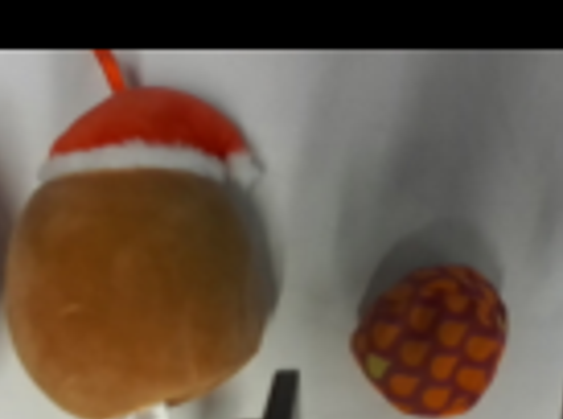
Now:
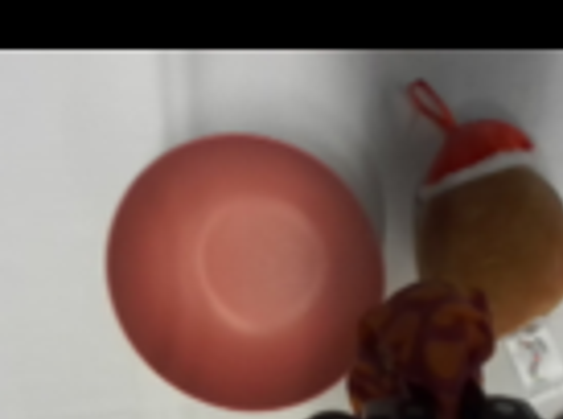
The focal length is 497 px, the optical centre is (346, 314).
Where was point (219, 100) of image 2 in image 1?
out of view
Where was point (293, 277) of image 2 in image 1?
out of view
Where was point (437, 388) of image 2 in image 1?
moved
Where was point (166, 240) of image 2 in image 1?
out of view
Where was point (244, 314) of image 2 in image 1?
out of view
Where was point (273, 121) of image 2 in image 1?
out of view
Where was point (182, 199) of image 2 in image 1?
out of view
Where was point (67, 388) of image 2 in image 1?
out of view
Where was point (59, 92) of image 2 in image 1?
out of view
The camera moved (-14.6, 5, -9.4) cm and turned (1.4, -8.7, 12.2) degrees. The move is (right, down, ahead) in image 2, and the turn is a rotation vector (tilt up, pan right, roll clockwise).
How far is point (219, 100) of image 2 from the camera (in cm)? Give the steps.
Same point in image 1: out of view, so can't triangulate
Estimated depth ~ 33.7 cm
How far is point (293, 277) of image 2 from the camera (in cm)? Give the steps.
Same point in image 1: out of view, so can't triangulate
Estimated depth ~ 36.5 cm
